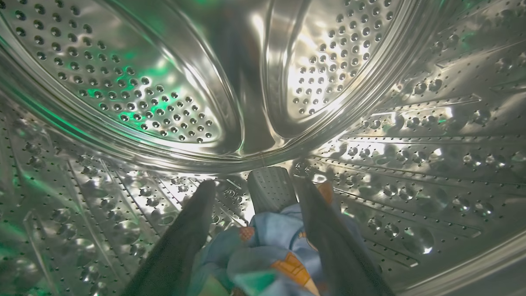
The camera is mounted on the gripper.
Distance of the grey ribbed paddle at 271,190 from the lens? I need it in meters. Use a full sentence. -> The range from the camera to the grey ribbed paddle at 271,190 is 0.271 m.
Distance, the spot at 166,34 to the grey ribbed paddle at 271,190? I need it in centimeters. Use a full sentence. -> Measured in 3D, the distance from the spot at 166,34 to the grey ribbed paddle at 271,190 is 21.7 cm.
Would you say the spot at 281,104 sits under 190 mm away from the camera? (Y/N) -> N
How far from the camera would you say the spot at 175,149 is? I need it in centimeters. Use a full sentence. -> The spot at 175,149 appears at a camera distance of 31.7 cm.
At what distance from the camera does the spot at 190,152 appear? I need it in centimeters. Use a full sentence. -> The depth of the spot at 190,152 is 32.6 cm.
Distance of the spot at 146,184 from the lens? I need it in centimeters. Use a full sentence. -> The spot at 146,184 has a depth from the camera of 27.9 cm.
